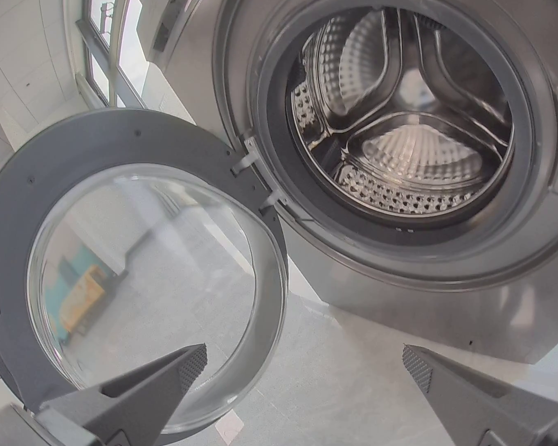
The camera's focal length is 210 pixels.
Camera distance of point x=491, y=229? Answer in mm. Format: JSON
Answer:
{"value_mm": 157}
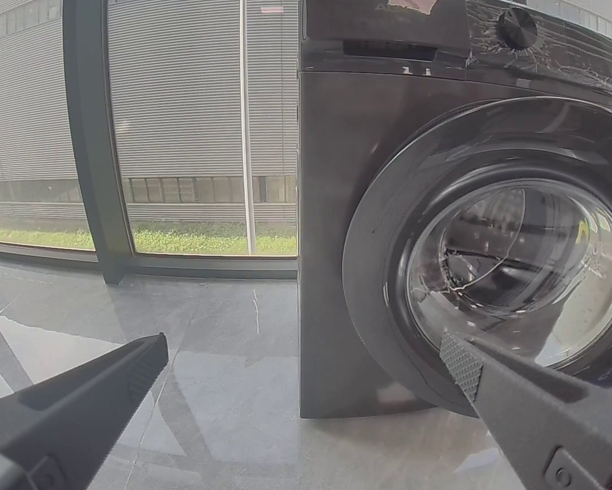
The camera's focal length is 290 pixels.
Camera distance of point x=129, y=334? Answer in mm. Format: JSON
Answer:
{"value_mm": 859}
